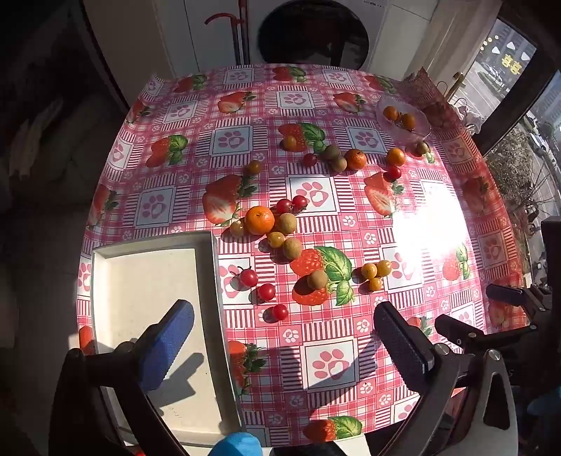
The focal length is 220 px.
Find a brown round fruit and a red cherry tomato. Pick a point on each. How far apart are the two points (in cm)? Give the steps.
Brown round fruit: at (316, 281), depth ≈ 28.3 cm
Red cherry tomato: at (265, 292), depth ≈ 27.1 cm
Difference across the image ≈ 6.7 cm
Depth difference = 28.3 − 27.1 = 1.2 cm
Straight-line distance = √(difference across the image² + depth difference²) = √(6.7² + 1.2²) = 6.8 cm
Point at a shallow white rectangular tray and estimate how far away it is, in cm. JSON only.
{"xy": [139, 279], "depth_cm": 26.6}
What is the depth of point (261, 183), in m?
0.346
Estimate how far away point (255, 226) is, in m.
0.289
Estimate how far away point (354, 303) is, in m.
0.288
